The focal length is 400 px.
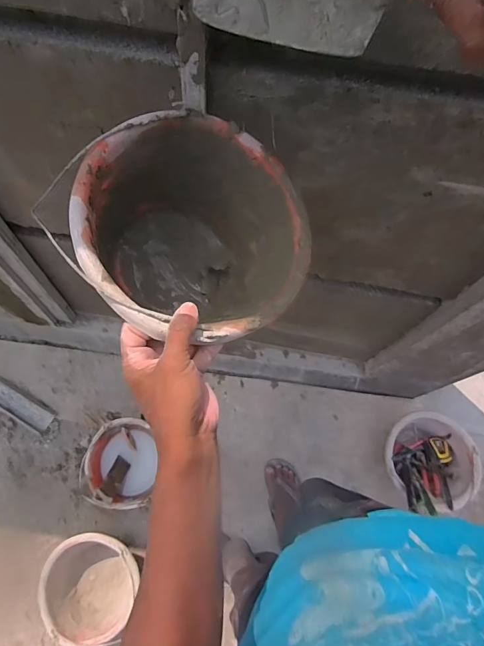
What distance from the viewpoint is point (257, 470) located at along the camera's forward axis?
1.317m

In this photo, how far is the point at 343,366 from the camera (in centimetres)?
123.7

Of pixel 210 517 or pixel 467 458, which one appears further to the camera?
pixel 467 458

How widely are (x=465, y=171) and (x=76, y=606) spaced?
1369mm

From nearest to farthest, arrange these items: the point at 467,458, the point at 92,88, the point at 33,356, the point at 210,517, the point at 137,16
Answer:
the point at 210,517, the point at 137,16, the point at 92,88, the point at 467,458, the point at 33,356

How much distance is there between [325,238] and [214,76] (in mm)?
337

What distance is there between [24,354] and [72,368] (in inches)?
6.50

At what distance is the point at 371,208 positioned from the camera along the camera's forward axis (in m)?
0.608

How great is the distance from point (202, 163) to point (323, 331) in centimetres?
72.4

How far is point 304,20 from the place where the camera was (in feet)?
0.912

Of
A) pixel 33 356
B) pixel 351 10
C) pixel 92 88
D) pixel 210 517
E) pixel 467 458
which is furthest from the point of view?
pixel 33 356

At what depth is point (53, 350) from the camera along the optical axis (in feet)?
4.318

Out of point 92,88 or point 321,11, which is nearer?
point 321,11

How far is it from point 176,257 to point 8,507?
1.153 metres

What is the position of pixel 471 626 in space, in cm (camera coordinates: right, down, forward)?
(12.7, 16.9, 24.3)

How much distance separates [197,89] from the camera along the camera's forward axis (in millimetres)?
435

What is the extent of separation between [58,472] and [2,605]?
0.348 meters

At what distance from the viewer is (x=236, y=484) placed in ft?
4.340

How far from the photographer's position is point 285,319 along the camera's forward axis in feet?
3.535

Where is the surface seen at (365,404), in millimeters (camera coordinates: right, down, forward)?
(392, 259, 1329)

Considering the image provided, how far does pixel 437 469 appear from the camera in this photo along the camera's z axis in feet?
3.968

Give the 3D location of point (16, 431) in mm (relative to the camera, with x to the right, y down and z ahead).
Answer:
(-737, 353, 1305)

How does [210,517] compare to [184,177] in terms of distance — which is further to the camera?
[184,177]
